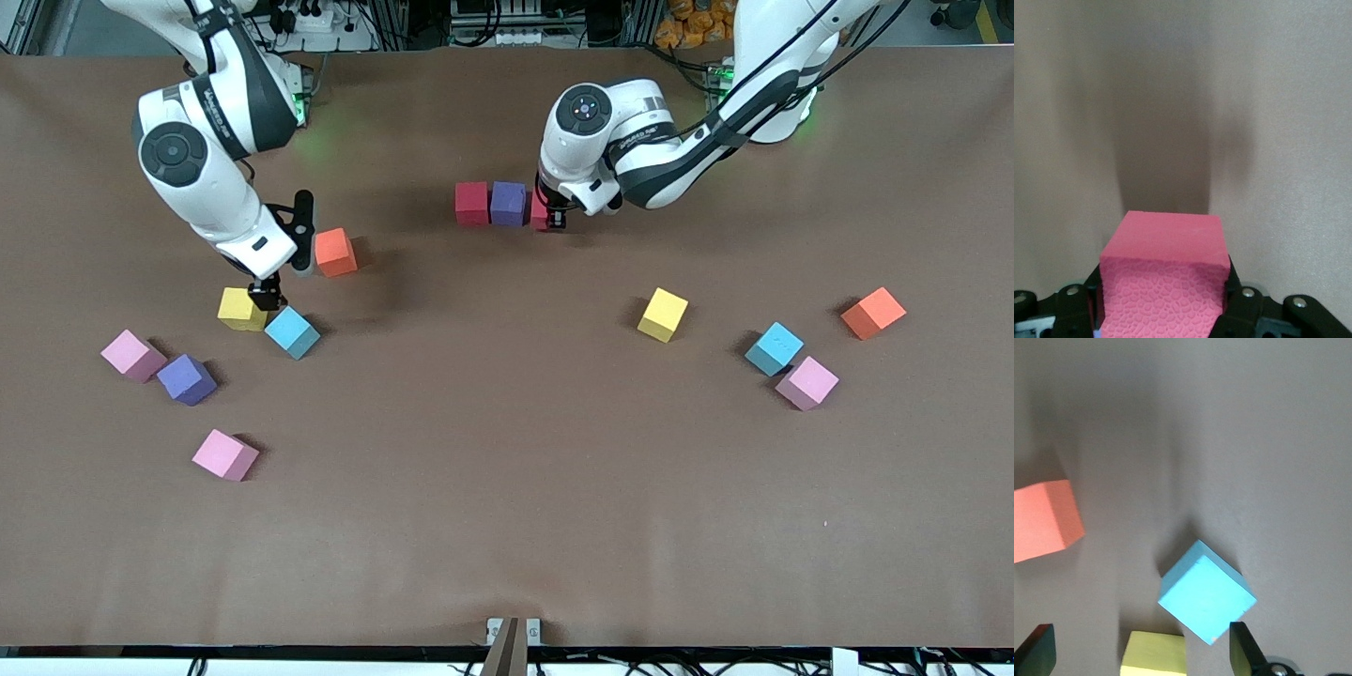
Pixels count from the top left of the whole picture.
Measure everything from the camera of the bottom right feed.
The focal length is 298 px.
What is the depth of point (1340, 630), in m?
0.310
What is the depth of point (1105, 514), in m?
0.304
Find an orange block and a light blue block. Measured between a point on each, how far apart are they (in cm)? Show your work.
Orange block: pixel (1029, 522), depth ≈ 24.4 cm
Light blue block: pixel (1206, 592), depth ≈ 24.7 cm
Gap in the image plane ≈ 15.7 cm
Depth gap = 24.7 - 24.4 = 0.3 cm
Distance = sqrt(gap in the image plane^2 + depth gap^2) = sqrt(15.7^2 + 0.3^2) = 15.7 cm
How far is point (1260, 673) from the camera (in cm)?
10.3
